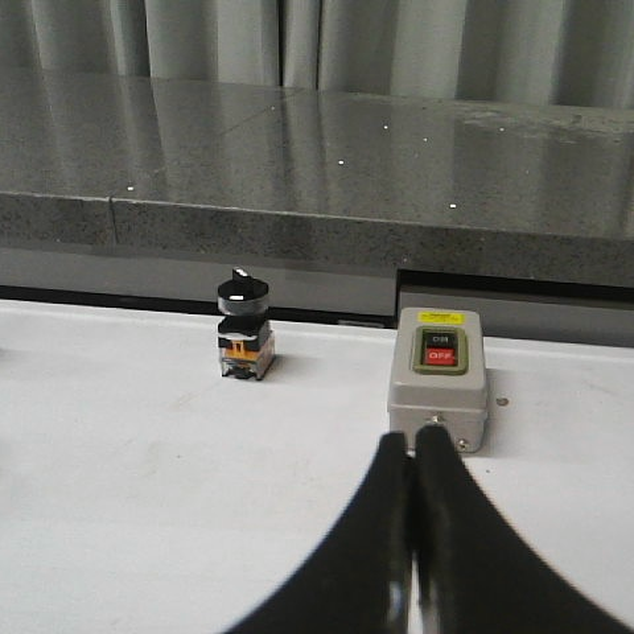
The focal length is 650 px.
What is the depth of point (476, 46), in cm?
106.6
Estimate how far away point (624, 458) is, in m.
0.402
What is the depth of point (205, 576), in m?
0.310
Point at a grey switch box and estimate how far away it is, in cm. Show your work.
Position in the image: (440, 383)
Edge pixels: (391, 376), (486, 382)
Apparent span = √((486 − 391)² + (382 − 376)²) = 95 px
Real span ≈ 5.6 cm
Depth = focal length × real span ÷ apparent span = 650 × 5.6 ÷ 95 = 38.3 cm
